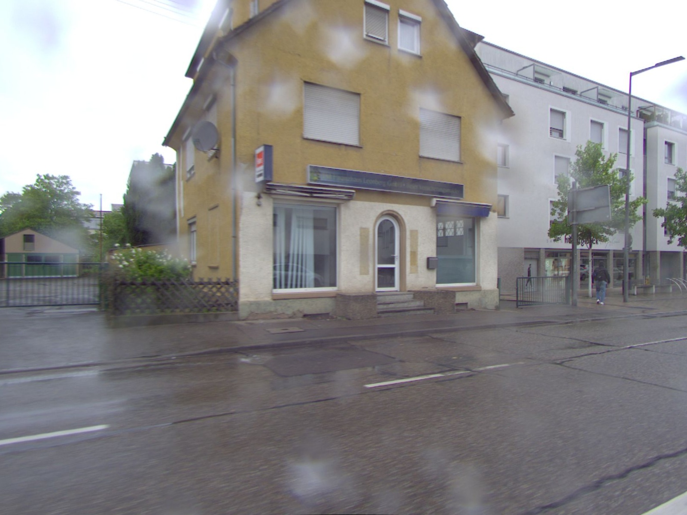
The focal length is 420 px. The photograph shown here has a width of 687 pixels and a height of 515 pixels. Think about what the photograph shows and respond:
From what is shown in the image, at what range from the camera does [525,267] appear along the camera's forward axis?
2755 centimetres

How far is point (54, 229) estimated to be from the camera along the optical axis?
63.1m

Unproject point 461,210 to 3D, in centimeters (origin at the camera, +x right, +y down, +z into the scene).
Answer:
(382, -148, 1364)

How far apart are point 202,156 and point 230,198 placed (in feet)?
12.8

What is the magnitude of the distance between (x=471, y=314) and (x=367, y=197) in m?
4.39

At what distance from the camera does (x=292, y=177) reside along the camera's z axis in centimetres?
1097

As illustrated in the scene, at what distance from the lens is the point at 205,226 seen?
13230 mm

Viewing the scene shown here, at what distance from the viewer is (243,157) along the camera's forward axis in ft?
33.9

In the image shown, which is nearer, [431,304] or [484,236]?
[431,304]

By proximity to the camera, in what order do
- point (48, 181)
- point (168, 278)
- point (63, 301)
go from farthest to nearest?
point (48, 181) > point (63, 301) > point (168, 278)

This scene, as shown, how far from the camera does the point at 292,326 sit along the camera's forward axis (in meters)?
9.30

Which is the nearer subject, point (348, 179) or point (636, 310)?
point (348, 179)

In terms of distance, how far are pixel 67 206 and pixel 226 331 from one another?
232 ft

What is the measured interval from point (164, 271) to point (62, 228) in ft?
211

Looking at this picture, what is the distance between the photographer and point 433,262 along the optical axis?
43.2 feet

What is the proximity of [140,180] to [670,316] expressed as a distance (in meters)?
27.6

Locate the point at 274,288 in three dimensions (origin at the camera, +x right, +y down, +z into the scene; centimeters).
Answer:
(-177, 76, 1089)

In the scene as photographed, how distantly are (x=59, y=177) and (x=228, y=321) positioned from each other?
236 ft

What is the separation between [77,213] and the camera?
6875 cm

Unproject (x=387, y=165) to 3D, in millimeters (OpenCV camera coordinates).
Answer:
(1297, -2614, 12410)

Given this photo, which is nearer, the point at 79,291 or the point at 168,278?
the point at 168,278

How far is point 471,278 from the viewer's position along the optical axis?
1444 cm

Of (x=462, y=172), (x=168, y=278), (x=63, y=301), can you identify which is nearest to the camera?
(x=168, y=278)
